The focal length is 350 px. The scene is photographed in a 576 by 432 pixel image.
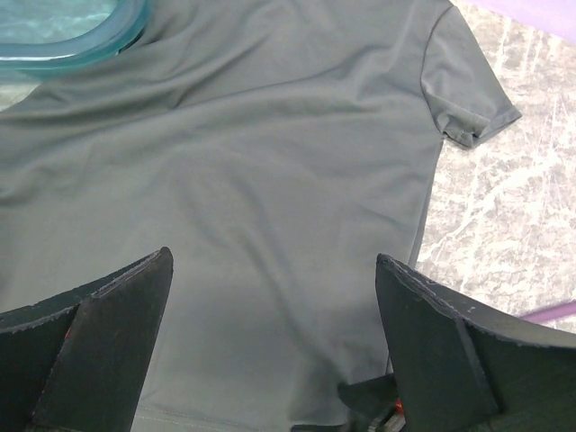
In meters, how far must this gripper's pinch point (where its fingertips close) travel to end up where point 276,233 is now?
0.197

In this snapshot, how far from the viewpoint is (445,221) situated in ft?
1.348

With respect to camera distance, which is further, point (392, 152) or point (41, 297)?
point (392, 152)

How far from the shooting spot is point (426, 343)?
94 millimetres

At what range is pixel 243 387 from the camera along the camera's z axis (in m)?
0.318

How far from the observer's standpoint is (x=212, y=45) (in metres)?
0.350

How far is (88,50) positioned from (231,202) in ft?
0.540

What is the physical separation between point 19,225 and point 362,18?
40.9cm

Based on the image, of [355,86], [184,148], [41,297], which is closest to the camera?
[41,297]

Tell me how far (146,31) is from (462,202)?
15.37 inches

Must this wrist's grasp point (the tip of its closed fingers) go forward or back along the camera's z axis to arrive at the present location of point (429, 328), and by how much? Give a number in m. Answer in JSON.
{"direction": "back", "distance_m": 0.057}

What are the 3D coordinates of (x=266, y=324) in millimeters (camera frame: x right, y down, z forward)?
(-19, 100, 332)

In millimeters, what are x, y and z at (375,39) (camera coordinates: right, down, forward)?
(105, -211, 413)

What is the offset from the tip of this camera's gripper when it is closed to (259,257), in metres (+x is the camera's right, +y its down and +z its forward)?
(-0.020, 0.020, 0.188)

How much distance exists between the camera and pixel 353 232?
37.2 centimetres

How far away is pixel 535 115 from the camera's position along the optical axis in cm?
48.2

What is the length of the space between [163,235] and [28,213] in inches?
4.19

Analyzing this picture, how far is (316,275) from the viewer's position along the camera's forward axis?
13.89 inches

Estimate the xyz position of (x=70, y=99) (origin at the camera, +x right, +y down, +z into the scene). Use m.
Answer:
(-0.188, -0.104, 0.303)

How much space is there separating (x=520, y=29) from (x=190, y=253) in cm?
54.5

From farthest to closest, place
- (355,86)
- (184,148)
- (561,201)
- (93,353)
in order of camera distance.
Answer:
1. (561,201)
2. (355,86)
3. (184,148)
4. (93,353)

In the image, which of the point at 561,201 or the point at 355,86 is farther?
the point at 561,201

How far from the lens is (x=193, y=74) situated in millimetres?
340

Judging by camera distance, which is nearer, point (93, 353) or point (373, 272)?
point (93, 353)

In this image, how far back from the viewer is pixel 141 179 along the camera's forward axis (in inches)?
12.35

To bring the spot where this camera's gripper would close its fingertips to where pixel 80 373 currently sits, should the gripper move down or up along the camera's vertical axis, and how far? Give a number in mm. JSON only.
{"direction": "down", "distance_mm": 20}

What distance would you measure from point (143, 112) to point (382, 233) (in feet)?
0.882
